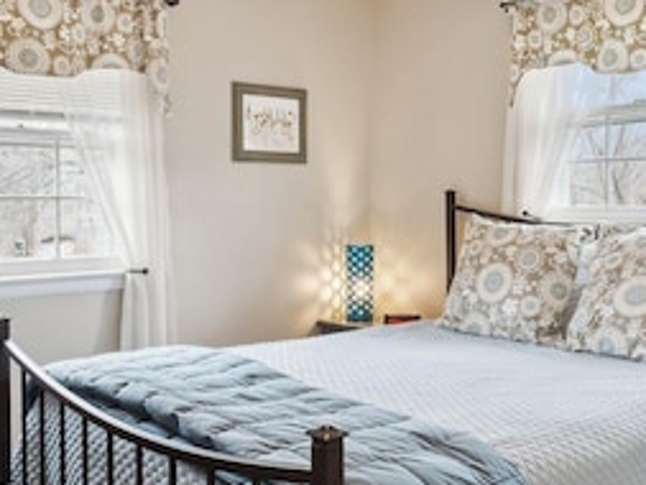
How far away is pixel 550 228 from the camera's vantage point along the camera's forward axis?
3178 mm

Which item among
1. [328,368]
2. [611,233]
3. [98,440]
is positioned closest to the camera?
[98,440]

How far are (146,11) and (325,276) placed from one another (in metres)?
1.66

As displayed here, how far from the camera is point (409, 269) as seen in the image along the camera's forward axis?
4.21m

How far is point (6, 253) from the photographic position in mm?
3254

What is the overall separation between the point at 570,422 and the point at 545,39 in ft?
6.63

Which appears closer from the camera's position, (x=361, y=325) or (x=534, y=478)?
(x=534, y=478)

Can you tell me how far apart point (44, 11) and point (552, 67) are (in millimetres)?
2176

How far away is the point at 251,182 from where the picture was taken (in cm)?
391

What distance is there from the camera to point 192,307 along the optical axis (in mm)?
3721

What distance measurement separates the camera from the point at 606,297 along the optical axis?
2.77 meters

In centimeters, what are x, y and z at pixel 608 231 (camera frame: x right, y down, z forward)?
(114, -5, 308)

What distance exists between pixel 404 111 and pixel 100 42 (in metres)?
1.67

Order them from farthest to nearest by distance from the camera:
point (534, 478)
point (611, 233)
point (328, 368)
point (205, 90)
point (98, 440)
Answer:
point (205, 90) → point (611, 233) → point (328, 368) → point (98, 440) → point (534, 478)

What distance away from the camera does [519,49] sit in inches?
138

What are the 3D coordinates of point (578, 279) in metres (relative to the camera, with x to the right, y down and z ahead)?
(1.00, 0.14, 3.03)

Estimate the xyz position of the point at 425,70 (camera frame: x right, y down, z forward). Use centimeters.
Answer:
(54, -92, 410)

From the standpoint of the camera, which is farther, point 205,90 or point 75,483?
point 205,90

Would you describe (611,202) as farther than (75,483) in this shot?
Yes

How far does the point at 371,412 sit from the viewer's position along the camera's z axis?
189cm

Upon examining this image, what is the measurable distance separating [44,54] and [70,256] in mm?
866

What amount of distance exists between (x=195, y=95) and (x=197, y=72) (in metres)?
0.11

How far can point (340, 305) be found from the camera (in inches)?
169
